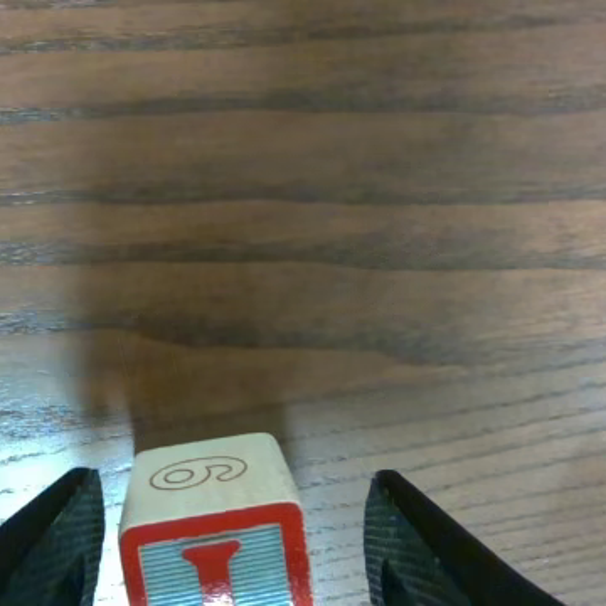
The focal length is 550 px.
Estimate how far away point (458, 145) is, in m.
0.111
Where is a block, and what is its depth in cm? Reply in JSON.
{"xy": [212, 519], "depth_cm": 8.3}
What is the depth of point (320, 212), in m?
0.111
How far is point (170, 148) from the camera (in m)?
0.107
